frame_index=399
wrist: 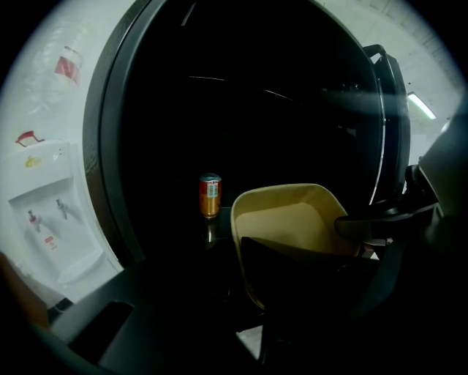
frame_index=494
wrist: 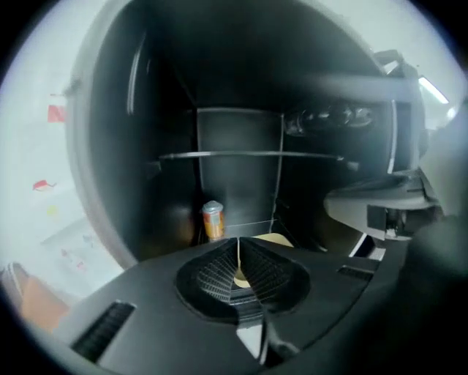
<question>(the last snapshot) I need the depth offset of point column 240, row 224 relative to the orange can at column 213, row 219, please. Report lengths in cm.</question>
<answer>11.9</answer>
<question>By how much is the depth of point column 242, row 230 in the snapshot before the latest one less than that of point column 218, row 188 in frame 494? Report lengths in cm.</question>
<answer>23.0</answer>
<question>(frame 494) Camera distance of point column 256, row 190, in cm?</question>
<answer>39.3</answer>
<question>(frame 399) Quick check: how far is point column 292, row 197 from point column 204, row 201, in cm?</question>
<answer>20.8</answer>
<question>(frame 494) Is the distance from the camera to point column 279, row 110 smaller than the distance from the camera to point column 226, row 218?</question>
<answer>Yes.</answer>
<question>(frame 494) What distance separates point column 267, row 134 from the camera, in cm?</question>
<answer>33.9</answer>
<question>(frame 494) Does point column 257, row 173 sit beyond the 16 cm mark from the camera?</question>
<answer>Yes.</answer>
